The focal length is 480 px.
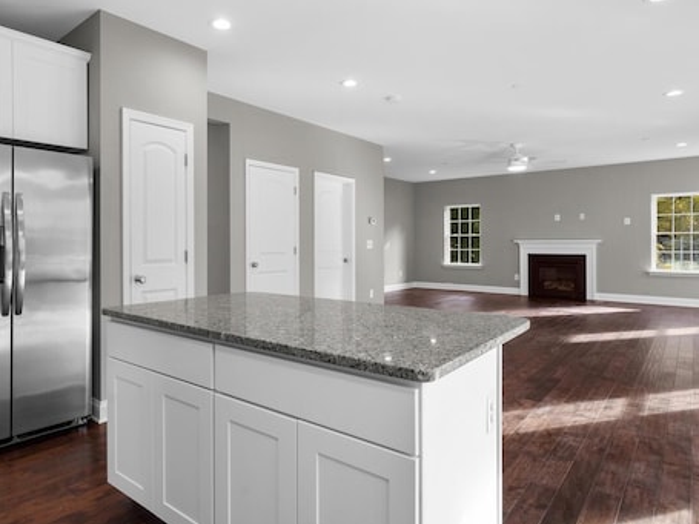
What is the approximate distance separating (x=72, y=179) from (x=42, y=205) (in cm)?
24

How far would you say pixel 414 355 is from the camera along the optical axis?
4.02ft

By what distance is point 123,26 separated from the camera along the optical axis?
3.05m

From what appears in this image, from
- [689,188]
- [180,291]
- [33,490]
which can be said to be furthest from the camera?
[689,188]

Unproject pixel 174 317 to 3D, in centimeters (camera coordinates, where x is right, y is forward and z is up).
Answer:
(-65, 175, -20)

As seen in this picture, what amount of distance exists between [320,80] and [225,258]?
1.99 meters

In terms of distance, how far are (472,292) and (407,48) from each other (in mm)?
7716

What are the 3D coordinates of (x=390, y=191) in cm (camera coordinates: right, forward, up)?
(91, 1100, 161)

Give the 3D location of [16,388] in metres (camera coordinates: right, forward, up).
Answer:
(-1.85, 2.53, -0.70)

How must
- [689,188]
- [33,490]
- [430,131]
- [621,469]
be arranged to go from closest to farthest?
[33,490] → [621,469] → [430,131] → [689,188]

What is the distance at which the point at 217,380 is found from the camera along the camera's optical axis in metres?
1.55

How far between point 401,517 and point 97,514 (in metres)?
1.49

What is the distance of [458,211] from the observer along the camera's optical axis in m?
11.4

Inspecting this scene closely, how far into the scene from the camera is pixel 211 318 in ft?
5.67

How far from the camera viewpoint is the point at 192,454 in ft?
5.35

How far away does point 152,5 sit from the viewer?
115 inches

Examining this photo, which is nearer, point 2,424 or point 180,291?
point 2,424

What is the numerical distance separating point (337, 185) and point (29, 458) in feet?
15.8

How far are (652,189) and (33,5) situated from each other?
9732mm

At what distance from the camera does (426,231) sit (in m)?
11.7

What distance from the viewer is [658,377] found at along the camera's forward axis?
435 centimetres

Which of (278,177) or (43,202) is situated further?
(278,177)

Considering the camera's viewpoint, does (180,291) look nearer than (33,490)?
No
